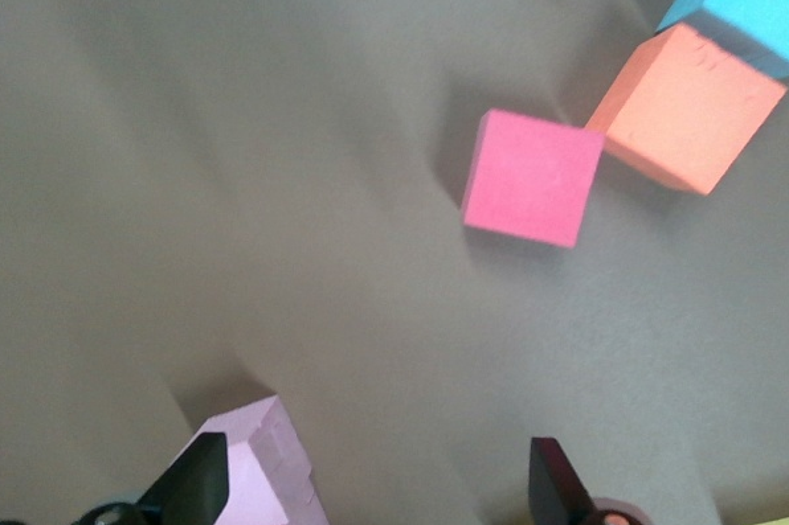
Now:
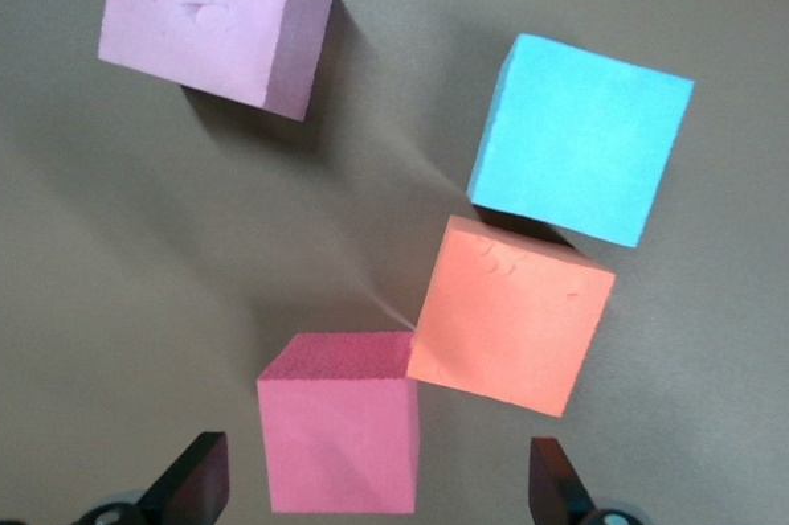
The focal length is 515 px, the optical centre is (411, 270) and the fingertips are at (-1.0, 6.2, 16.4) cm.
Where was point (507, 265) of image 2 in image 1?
[711, 62]
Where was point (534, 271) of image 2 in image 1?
[728, 72]
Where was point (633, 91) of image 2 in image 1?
out of view
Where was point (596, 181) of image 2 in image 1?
out of view
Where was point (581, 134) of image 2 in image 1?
out of view
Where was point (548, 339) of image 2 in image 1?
[721, 129]
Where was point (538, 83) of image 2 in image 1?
out of view
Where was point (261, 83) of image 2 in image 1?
out of view
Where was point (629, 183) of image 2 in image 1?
out of view
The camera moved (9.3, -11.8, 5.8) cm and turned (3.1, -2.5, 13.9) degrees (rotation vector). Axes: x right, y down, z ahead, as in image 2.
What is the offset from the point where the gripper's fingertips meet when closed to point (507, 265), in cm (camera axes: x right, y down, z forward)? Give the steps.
Same point in image 1: (711, 62)
Lens distortion: small
Without the rotation = (711, 62) rotated by (-3.1, 2.5, -13.9) degrees = (678, 21)
Shift in y = 21 - 265 = -244 px
Pixels from centre = 21 - 270 = -249 px
Depth = (focal length * move down - pixels from centre * move ahead) / shift = (515 * (-11.8) - (-249) * 5.8) / (-244) = (-6077 - (-1444.2)) / (-244) = -4632.8 / (-244) = 19.0 cm
Right of the camera = (x - centre x) * depth / focal length = (507 - 411) * 19.0 / 515 = 3.5 cm
Down from the camera = (y - centre y) * depth / focal length = (265 - 270) * 19.0 / 515 = -0.2 cm
From the fingertips = (right, down, depth) - fingertips = (3.5, -0.2, 19.0) - (-1.0, 6.2, 16.4) = (4.5, -6.4, 2.6) cm
Between the fingers? no
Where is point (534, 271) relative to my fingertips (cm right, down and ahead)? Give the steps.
Same point in image 1: (728, 72)
Lens distortion: small
Without the rotation = (728, 72) rotated by (-3.1, 2.5, -13.9) degrees = (697, 26)
Shift in y = 26 - 271 = -245 px
Pixels from centre = 26 - 270 = -244 px
Depth = (focal length * move down - pixels from centre * move ahead) / shift = (515 * (-11.8) - (-244) * 5.8) / (-245) = (-6077 - (-1415.2)) / (-245) = -4661.8 / (-245) = 19.0 cm
Right of the camera = (x - centre x) * depth / focal length = (534 - 411) * 19.0 / 515 = 4.5 cm
Down from the camera = (y - centre y) * depth / focal length = (271 - 270) * 19.0 / 515 = 0.0 cm
From the fingertips = (right, down, depth) - fingertips = (4.5, 0.0, 19.0) - (-1.0, 6.2, 16.4) = (5.5, -6.2, 2.6) cm
Between the fingers? no
